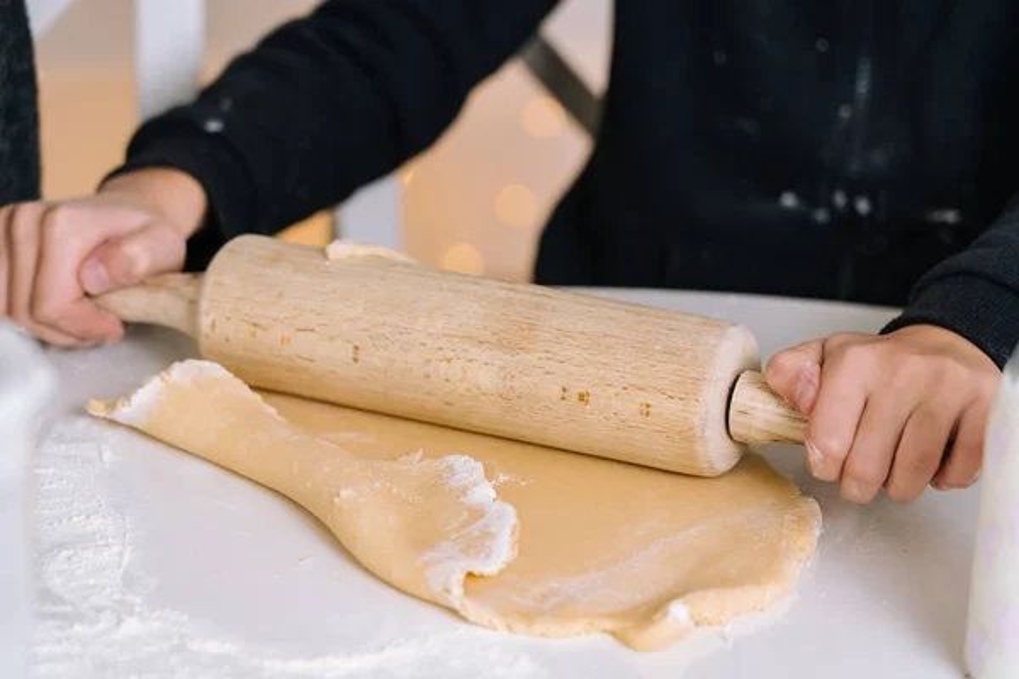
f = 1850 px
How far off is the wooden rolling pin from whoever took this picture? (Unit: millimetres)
746 millimetres

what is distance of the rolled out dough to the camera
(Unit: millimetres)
668 millimetres

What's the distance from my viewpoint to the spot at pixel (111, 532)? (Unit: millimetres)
683 millimetres

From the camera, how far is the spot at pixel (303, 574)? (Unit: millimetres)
661 millimetres

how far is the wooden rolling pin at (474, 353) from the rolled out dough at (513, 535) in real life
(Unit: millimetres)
103 millimetres

